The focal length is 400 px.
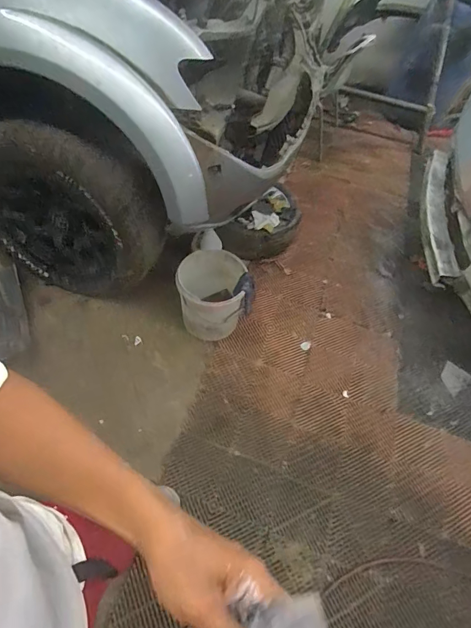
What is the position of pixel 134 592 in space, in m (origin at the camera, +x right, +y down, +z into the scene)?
(-0.299, 0.814, 1.195)

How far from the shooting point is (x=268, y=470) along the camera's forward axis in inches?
58.73

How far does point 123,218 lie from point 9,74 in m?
0.545

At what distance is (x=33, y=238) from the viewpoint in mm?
1593

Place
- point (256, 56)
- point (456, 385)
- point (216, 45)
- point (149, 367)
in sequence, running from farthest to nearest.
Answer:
point (456, 385)
point (149, 367)
point (256, 56)
point (216, 45)

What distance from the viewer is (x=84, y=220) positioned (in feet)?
4.822

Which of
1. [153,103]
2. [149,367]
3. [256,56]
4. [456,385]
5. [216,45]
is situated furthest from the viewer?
[456,385]

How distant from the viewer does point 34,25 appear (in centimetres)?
99.4

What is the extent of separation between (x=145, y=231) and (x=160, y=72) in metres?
0.531

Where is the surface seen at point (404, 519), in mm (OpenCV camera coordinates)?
(593, 725, 1485)

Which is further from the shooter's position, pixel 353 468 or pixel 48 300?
pixel 48 300

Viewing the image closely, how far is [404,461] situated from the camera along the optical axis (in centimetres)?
159.9

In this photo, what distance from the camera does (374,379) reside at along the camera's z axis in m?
1.781

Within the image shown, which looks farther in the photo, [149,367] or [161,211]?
[149,367]

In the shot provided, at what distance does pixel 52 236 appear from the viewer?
1.571 meters

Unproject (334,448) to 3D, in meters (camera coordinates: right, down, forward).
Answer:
(0.380, 0.518, 1.591)

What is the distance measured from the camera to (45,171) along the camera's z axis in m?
1.350

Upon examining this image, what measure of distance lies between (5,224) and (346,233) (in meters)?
1.795

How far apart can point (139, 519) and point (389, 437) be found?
59.43 inches

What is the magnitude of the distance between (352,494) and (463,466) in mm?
462

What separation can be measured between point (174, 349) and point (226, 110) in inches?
37.96

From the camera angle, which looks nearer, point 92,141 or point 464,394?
point 92,141

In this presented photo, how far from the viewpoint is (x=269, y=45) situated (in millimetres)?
1433
